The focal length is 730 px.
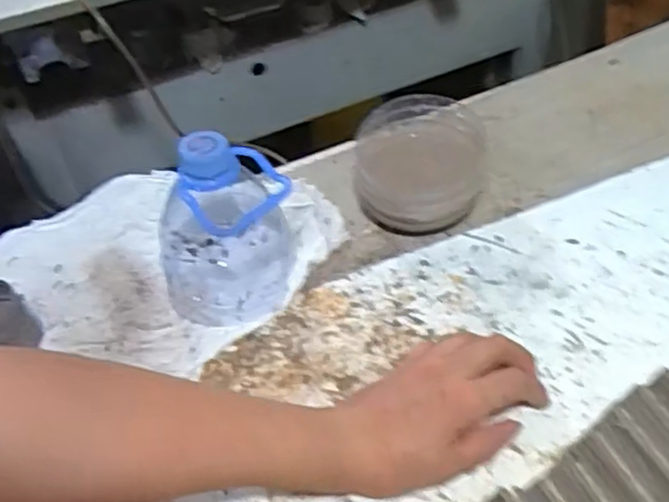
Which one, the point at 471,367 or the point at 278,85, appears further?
the point at 278,85

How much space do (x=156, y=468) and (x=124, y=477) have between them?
1.5cm

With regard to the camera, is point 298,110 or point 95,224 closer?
point 95,224

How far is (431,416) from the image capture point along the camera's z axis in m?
0.414

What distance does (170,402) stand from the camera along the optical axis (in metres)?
0.350

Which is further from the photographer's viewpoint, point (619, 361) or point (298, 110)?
point (298, 110)

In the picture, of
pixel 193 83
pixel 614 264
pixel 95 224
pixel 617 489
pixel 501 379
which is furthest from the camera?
pixel 193 83

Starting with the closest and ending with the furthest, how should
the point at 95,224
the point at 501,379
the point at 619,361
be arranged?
the point at 501,379
the point at 619,361
the point at 95,224

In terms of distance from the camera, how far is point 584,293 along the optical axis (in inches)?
20.35

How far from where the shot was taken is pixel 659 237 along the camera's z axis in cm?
54.7

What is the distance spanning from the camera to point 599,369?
47.3 centimetres

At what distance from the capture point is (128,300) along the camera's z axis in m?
0.559

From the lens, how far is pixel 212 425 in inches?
13.93

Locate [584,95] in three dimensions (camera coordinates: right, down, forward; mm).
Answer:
(240, -149, 688)

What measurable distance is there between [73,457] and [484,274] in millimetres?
328

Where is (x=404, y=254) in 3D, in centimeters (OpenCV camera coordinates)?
(5.5, 0.3, 56.9)

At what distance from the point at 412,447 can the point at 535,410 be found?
9.6 cm

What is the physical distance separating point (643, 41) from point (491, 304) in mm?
394

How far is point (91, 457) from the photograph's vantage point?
31.6 cm

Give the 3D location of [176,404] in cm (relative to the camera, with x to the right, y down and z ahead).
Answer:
(-7.5, 7.3, 35.0)

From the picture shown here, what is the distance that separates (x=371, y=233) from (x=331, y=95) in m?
1.199

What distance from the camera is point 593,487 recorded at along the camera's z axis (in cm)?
37.4

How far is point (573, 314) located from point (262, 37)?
1280 millimetres
